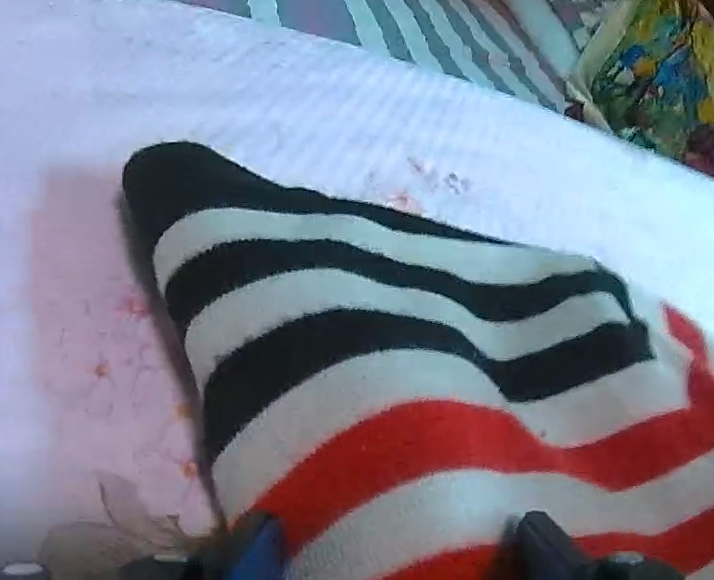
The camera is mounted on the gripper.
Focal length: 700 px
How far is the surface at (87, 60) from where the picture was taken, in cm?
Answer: Depth: 25.2 cm.
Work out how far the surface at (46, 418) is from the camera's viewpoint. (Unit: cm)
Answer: The surface at (46, 418) sits about 15.1 cm away.
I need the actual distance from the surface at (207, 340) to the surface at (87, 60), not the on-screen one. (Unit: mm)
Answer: 158 mm
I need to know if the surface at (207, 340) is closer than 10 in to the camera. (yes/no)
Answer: Yes
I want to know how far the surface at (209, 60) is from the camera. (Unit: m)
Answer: Somewhere near 0.290 m.
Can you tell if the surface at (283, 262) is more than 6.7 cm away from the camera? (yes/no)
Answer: Yes
